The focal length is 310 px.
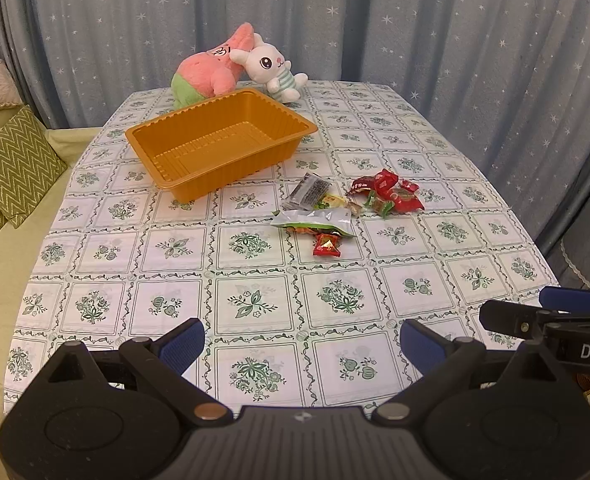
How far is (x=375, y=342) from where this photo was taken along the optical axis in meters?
0.314

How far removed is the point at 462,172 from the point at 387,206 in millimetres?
248

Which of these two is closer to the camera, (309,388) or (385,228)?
(309,388)

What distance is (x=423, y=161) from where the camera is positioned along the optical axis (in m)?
0.565

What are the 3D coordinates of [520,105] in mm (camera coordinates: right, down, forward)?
(845, -514, 870)

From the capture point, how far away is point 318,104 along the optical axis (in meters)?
0.709

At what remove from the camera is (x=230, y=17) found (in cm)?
77.0

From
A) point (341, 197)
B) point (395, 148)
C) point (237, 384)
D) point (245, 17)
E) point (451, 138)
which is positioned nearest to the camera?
point (237, 384)

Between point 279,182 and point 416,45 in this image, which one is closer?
point 279,182

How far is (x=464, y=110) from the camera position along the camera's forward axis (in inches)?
35.67

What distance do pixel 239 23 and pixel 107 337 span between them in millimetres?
923

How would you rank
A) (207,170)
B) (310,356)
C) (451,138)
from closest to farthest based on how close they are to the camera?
(310,356) < (207,170) < (451,138)

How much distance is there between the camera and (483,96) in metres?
0.831

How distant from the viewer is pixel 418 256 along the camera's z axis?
39.9 centimetres

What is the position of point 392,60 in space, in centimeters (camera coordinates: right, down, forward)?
(30.6, -57.1, 83.7)

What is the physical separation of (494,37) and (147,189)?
105.4 centimetres

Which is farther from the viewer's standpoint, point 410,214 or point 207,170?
point 410,214

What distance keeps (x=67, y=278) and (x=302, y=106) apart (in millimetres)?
606

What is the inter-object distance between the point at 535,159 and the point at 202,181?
1.294 metres

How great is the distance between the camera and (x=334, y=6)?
678mm

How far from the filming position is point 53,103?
0.998m

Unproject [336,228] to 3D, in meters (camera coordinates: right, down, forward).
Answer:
(0.053, -0.015, 0.396)

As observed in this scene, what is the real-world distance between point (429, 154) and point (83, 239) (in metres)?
0.643
